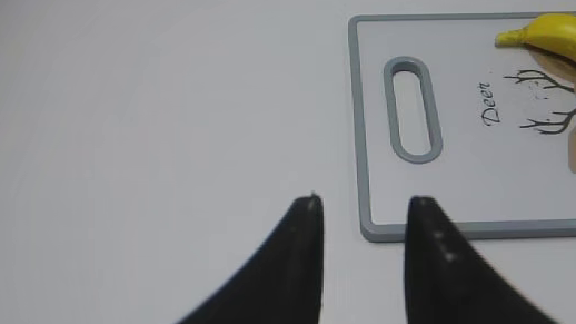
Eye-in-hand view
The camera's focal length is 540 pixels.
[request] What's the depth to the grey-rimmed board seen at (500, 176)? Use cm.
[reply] 40.9 cm
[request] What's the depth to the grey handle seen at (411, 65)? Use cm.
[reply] 48.4 cm
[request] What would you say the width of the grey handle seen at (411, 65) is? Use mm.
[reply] 41 mm
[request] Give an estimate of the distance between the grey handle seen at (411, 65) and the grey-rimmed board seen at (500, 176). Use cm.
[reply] 12.9 cm
